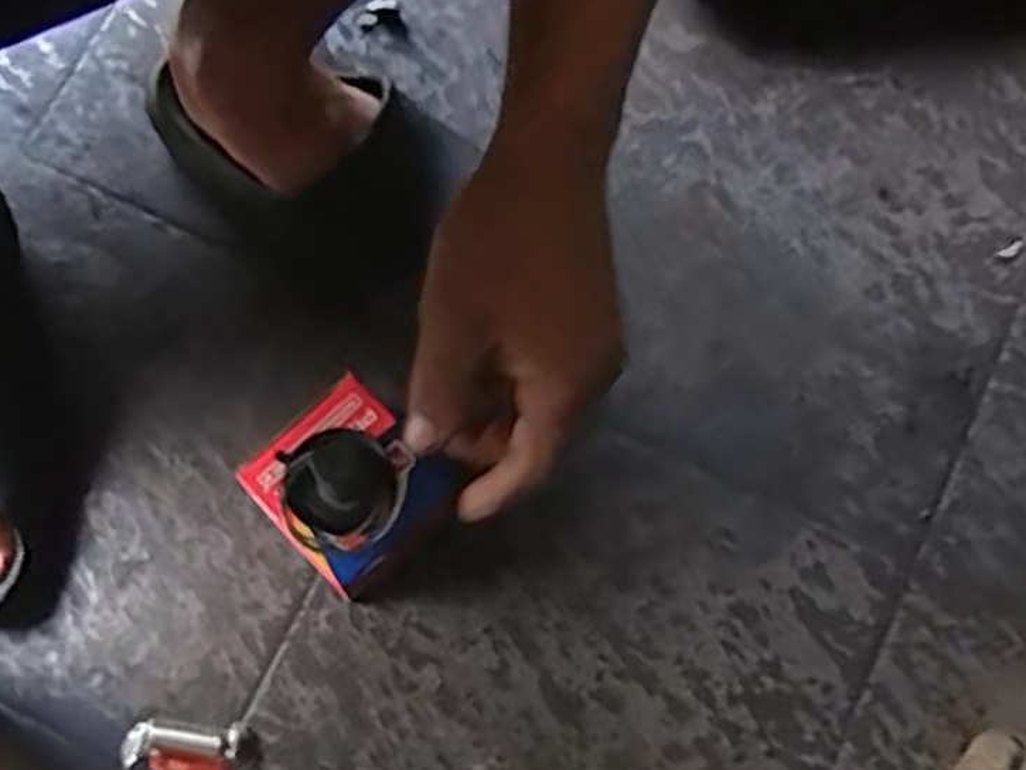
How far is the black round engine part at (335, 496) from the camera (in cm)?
47.9
